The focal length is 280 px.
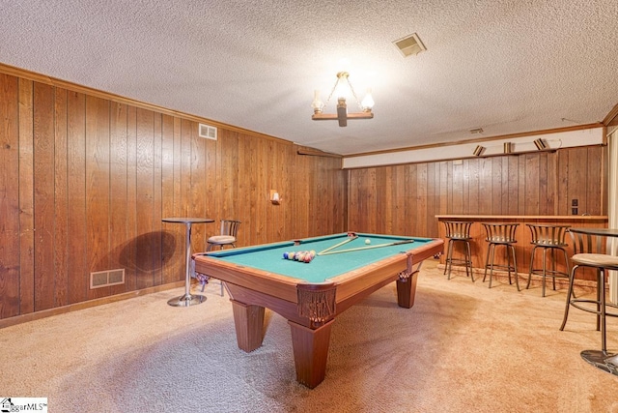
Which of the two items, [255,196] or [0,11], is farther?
[255,196]

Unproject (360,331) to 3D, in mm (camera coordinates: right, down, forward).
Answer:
(425, 1026, 2281)

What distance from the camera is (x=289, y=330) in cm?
230

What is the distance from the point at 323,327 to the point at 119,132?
3043mm

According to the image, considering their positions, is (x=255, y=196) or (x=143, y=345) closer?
(x=143, y=345)

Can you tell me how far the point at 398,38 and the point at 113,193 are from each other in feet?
10.3

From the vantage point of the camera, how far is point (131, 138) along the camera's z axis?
315 cm

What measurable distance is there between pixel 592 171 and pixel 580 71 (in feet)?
8.22

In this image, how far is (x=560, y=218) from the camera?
3545 mm

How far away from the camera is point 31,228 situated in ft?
8.27

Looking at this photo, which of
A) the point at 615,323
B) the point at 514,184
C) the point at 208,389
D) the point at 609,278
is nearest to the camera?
the point at 208,389

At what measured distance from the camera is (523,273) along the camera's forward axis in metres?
3.98

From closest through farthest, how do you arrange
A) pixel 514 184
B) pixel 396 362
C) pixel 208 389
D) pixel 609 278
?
pixel 208 389 → pixel 396 362 → pixel 609 278 → pixel 514 184

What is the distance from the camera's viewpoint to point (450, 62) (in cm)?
228

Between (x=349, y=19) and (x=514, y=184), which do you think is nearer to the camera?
(x=349, y=19)

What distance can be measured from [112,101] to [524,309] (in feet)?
15.8

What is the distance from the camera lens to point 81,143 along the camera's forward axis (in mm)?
2795

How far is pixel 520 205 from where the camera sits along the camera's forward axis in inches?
180

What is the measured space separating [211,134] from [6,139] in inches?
79.7

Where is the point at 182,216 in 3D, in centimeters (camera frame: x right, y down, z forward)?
(-165, 13, 362)

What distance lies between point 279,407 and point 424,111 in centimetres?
344

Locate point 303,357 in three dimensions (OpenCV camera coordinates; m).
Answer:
(-0.03, 0.83, 1.52)

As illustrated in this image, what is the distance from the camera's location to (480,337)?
2197 mm
